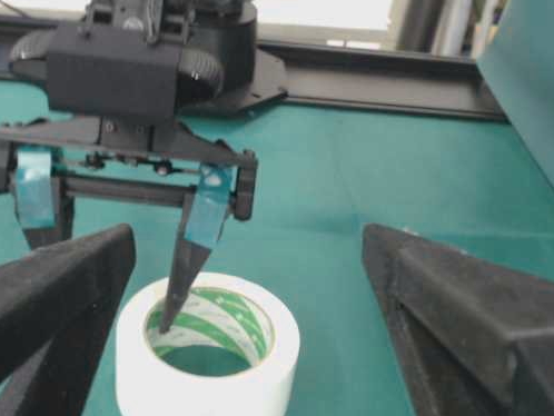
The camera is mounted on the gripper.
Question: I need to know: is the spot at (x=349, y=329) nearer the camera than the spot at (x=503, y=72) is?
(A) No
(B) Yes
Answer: (B)

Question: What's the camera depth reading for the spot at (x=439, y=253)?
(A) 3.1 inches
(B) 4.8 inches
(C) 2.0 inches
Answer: (B)

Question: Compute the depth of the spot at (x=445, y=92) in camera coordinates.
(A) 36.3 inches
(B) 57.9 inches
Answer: (A)

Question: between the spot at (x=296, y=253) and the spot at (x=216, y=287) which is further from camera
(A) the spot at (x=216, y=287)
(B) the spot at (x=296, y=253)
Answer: (B)

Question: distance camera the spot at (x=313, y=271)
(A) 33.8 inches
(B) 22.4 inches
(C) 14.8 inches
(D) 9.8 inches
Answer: (B)

